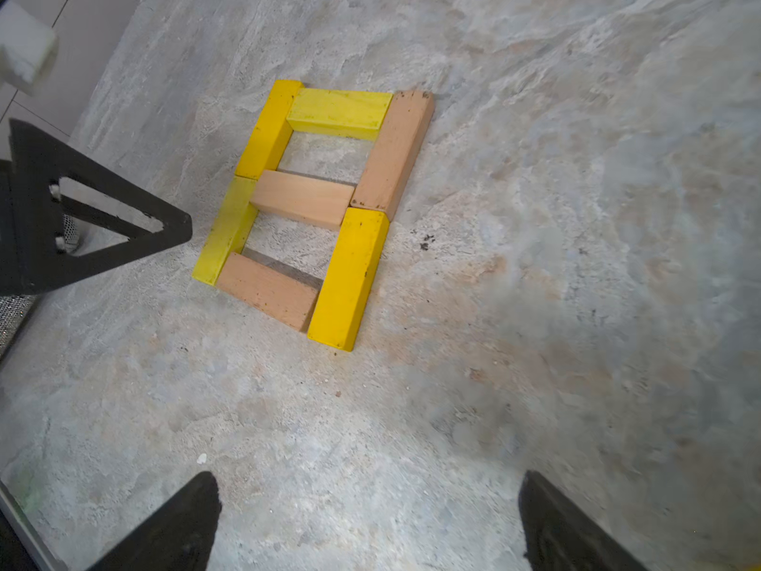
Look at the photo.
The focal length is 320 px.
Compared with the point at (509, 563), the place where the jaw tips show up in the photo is higher.
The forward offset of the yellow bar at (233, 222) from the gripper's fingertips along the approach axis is 20.5 centimeters.
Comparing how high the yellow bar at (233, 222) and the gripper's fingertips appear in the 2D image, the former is higher.
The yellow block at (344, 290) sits 13.4 centimeters from the gripper's fingertips.
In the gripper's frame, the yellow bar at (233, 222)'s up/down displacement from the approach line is 2.3 centimeters up.
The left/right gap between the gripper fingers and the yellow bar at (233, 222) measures 11.2 centimeters left.
